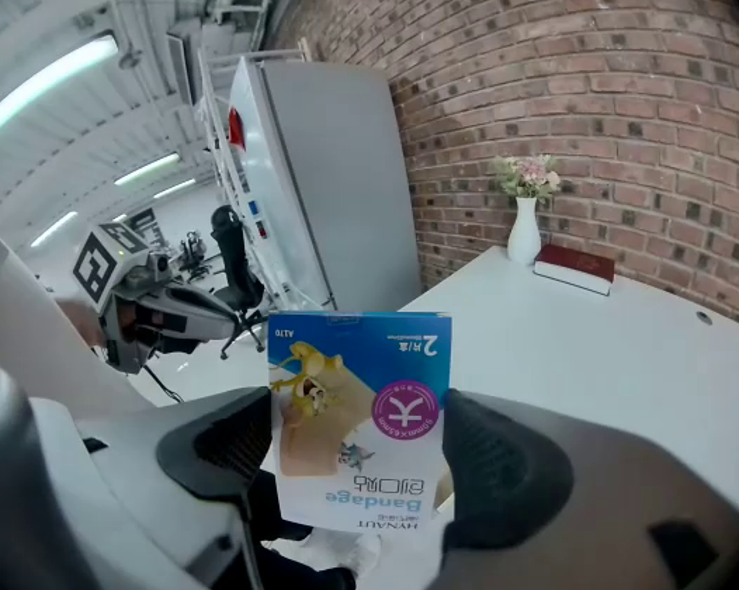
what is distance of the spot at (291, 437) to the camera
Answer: Approximately 0.085 metres.
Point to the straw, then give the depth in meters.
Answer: Can't see any straw.
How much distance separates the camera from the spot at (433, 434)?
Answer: Approximately 0.085 metres.
